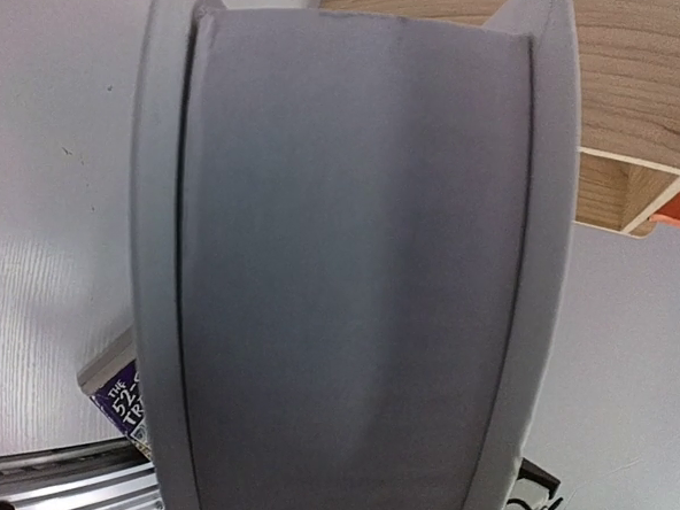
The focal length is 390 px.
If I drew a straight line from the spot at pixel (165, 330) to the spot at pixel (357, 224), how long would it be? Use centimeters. It comes to 3.6 centimeters.
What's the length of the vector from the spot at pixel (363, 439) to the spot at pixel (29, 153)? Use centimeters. 29.8 centimeters or so.
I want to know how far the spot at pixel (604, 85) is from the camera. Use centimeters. Its depth is about 26.0 centimeters.
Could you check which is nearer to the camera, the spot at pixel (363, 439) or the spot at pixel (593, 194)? I'd say the spot at pixel (363, 439).
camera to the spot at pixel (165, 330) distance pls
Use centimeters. 6.0 centimeters from the camera.
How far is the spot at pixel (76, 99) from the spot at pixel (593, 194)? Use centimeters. Roughly 72.6 centimeters.
